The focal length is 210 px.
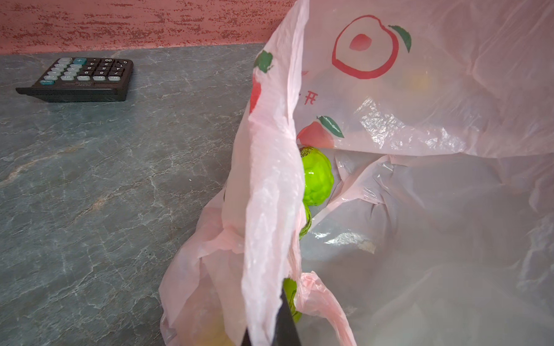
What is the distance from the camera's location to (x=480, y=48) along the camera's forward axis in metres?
0.160

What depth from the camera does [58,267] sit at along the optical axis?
0.689ft

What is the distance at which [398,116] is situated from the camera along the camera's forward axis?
0.687ft

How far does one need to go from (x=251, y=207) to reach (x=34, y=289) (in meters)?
0.272

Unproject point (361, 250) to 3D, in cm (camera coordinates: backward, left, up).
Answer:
(-28.8, -11.3, -9.9)

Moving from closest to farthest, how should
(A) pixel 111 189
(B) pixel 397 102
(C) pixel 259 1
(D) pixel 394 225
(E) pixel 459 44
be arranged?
(E) pixel 459 44, (B) pixel 397 102, (A) pixel 111 189, (D) pixel 394 225, (C) pixel 259 1

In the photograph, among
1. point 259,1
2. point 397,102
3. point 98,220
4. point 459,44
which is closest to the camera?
point 459,44

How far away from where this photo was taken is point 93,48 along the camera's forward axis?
43.0 centimetres

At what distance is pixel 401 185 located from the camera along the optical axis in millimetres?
305

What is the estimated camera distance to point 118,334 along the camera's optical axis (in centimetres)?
19.1

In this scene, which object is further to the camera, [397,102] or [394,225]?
[394,225]

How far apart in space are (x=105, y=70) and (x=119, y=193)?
232mm

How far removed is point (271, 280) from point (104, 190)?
0.291 metres

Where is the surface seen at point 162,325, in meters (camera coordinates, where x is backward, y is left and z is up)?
(-0.193, 0.108, -0.134)

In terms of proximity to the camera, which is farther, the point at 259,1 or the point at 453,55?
the point at 259,1

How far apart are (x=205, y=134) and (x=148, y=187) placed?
0.385 feet

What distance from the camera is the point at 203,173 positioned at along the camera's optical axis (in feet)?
1.002

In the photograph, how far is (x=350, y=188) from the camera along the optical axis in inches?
12.13

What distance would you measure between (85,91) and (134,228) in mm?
237

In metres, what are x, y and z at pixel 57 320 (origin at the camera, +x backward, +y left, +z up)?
(-0.188, 0.204, -0.128)

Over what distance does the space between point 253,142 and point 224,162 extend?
24.6 centimetres

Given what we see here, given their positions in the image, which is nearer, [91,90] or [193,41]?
[91,90]

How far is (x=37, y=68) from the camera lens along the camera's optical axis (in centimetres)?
35.9
